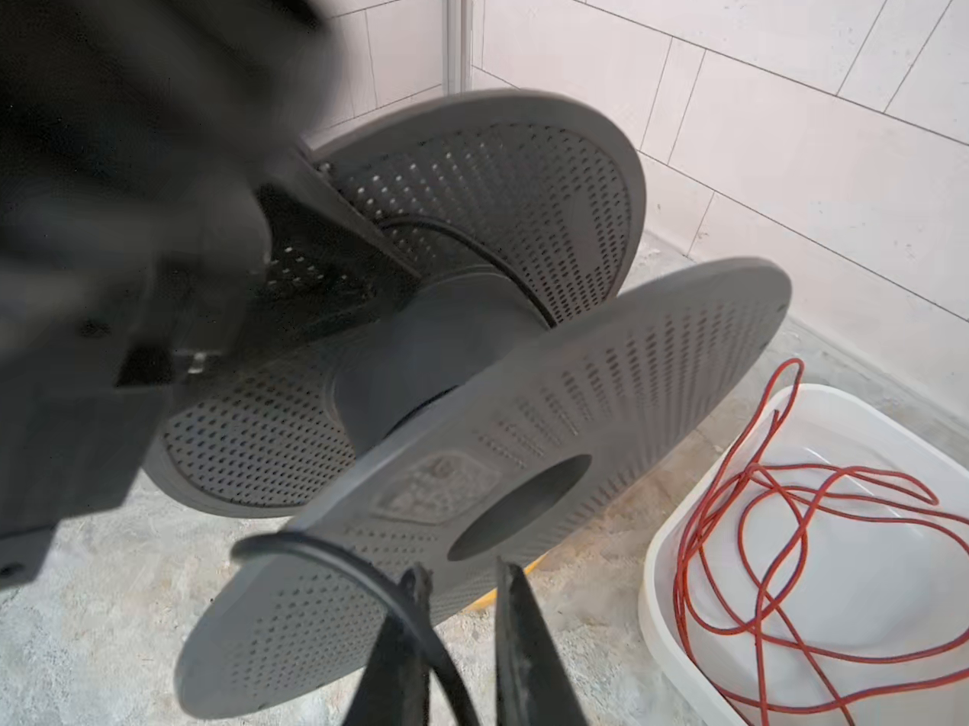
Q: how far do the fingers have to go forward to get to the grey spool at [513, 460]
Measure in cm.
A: 2.6
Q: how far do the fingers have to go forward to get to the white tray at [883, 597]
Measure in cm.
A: 16.9
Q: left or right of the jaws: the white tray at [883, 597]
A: right
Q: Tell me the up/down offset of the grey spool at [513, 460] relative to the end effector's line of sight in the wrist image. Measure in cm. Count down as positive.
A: -0.6
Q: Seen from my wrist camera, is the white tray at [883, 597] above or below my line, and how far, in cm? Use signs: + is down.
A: +24.6
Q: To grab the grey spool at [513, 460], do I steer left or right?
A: right
